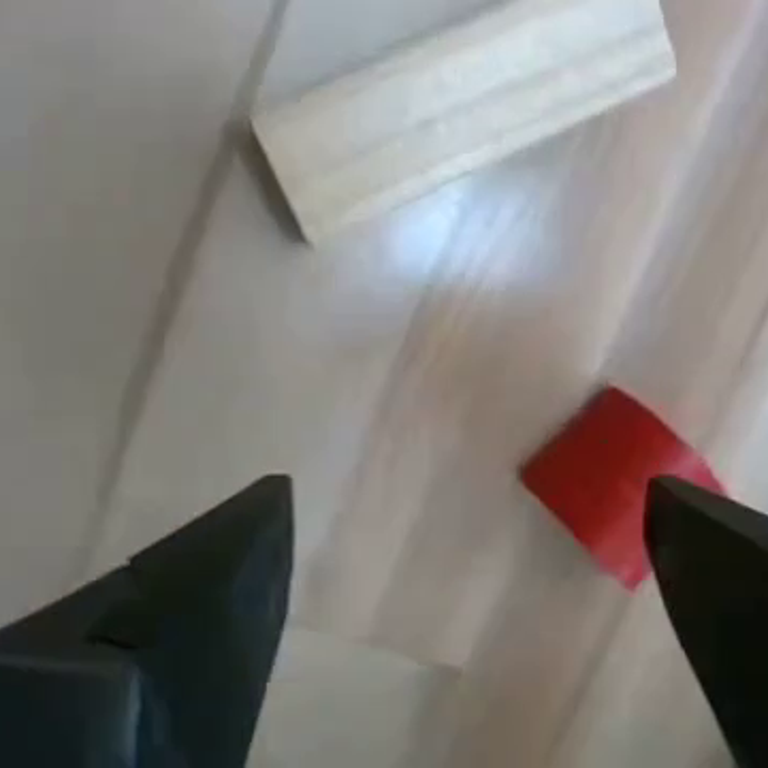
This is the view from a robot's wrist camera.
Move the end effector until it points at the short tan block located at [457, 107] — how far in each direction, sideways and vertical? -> 0.1 inches to the left and 2.3 inches up
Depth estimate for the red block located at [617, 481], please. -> about 5.7 inches
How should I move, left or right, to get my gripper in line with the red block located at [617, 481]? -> right
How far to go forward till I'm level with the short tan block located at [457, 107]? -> about 1.3 inches
